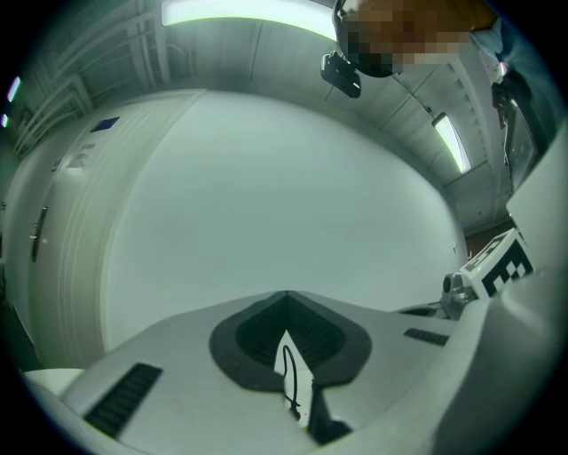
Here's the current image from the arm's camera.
Guess how far the point at x=206, y=155 is from the lens. I need it in mm. around 408 mm
Quick sanity check: the point at x=289, y=210 more than 300 mm out from the camera? yes
Camera-to-point at x=259, y=275 range? I need it in mm. around 350 mm
how far between the point at x=319, y=169 and the point at x=206, y=155
I need it in mm. around 444 mm
